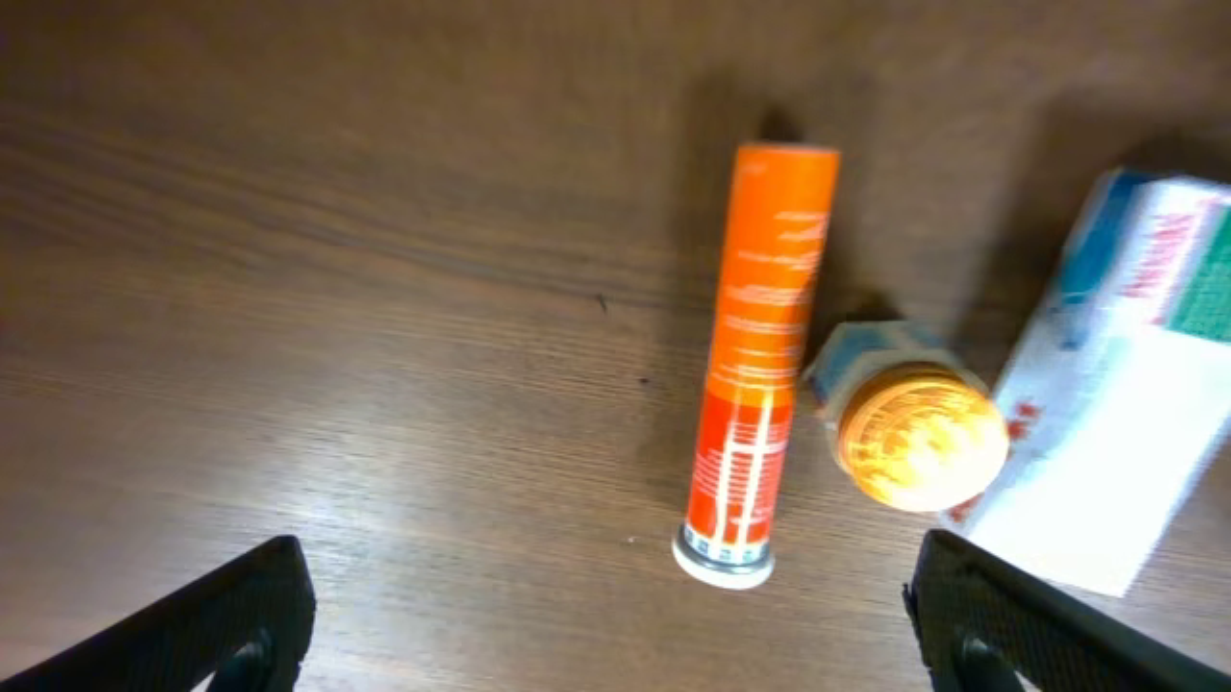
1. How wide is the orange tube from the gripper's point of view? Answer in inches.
1.0
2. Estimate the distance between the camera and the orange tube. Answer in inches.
6.2
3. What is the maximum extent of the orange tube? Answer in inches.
5.2
